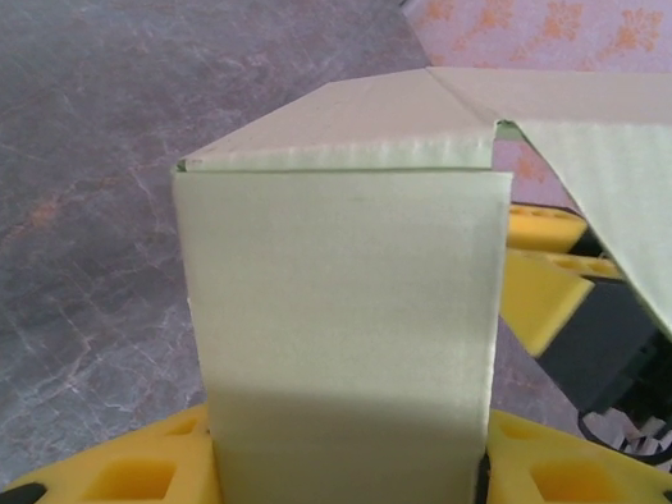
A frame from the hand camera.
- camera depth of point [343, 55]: 551 mm.
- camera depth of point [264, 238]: 60 mm.
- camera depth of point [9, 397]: 222 mm.
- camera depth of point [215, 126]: 376 mm.
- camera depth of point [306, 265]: 61 mm.
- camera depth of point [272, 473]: 73 mm.
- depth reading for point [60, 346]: 244 mm.
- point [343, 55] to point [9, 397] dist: 458 mm.
